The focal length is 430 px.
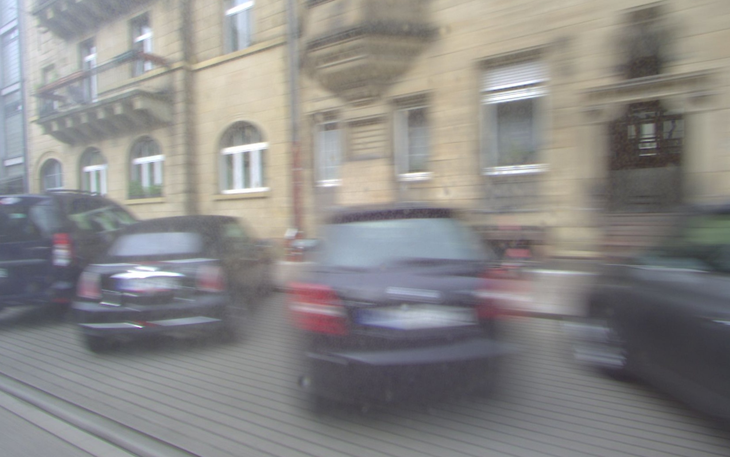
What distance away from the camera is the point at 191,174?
12.8m

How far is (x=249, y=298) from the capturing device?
5.94 metres

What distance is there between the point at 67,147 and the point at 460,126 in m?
15.4

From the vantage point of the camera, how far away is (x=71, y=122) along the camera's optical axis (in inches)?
568

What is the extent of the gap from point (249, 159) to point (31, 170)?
1227cm

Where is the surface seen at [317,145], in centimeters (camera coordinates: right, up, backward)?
(-118, 199, -1078)

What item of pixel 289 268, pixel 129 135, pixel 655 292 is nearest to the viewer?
pixel 655 292

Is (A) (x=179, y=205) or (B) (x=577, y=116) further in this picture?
(A) (x=179, y=205)

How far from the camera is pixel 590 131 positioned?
7436mm

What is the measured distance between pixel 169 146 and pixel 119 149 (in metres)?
2.80

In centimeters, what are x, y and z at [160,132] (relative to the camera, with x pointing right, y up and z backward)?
(-623, 281, -1327)

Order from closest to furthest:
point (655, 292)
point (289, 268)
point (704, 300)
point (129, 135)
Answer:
point (704, 300), point (655, 292), point (289, 268), point (129, 135)

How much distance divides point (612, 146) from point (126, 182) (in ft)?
46.6

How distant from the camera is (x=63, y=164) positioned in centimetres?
1657

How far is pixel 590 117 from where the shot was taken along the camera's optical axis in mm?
7433

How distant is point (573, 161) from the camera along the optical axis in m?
7.46

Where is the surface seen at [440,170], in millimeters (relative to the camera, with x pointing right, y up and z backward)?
(1533, 1131, -8795)

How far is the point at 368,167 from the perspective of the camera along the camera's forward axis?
32.0 feet

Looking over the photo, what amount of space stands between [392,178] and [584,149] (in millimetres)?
3777

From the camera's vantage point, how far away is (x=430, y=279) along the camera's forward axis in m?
2.76

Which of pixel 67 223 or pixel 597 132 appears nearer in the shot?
pixel 67 223

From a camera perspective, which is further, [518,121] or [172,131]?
[172,131]

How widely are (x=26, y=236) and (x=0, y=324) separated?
1348mm
